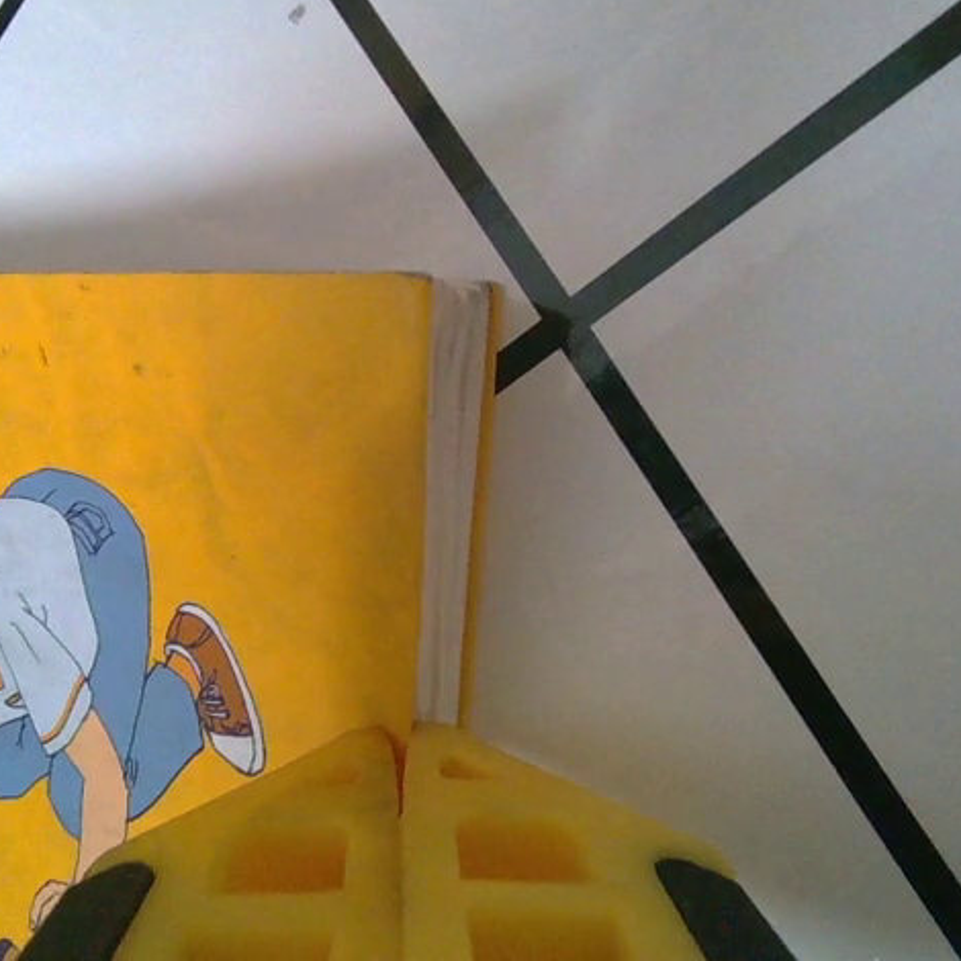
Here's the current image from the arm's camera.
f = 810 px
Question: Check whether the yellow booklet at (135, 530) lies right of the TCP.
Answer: No

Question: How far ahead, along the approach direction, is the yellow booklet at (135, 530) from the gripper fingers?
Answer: Roughly 3.0 centimetres.

